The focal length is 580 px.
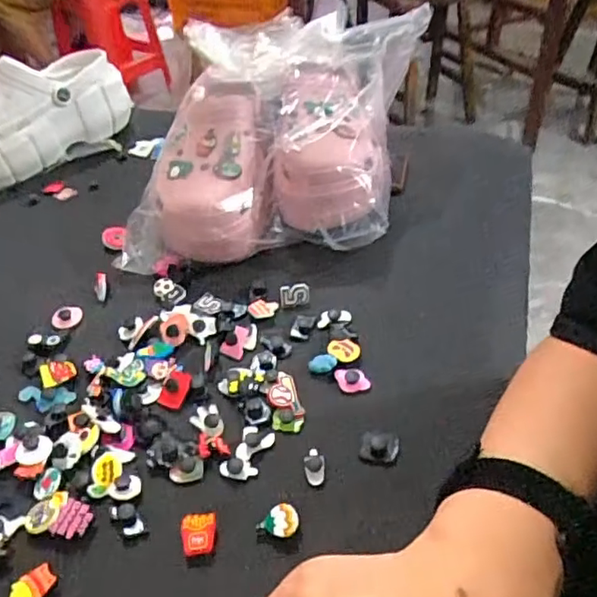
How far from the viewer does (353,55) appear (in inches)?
22.96

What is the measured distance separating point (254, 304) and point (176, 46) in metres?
2.241

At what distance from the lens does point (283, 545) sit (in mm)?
368

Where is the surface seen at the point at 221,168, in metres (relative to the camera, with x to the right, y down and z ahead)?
(-0.072, -0.122, 0.545)

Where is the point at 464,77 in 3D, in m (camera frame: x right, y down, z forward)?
(0.758, -1.008, 2.658)

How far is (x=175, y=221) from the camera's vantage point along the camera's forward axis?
1.762 feet

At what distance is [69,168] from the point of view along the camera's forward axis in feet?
2.341

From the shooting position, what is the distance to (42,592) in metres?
0.349

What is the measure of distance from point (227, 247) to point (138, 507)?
0.244 metres

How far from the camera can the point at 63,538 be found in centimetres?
37.3

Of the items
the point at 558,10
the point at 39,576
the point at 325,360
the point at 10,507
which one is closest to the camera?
the point at 39,576

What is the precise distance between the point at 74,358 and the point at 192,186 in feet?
0.613

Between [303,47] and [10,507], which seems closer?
[10,507]

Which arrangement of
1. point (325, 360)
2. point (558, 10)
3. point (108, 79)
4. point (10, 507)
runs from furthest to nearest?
1. point (558, 10)
2. point (108, 79)
3. point (325, 360)
4. point (10, 507)

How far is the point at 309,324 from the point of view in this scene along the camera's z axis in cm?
50.1

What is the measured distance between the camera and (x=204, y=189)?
533 mm

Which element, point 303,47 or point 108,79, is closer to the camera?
point 108,79

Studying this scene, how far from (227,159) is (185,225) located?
2.99 inches

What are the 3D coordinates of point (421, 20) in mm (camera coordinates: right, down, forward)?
(137, -310, 648)

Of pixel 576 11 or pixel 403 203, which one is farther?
pixel 576 11

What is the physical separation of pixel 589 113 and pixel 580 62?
0.327m

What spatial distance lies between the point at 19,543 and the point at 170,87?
8.436ft

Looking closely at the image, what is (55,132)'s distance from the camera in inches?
28.06
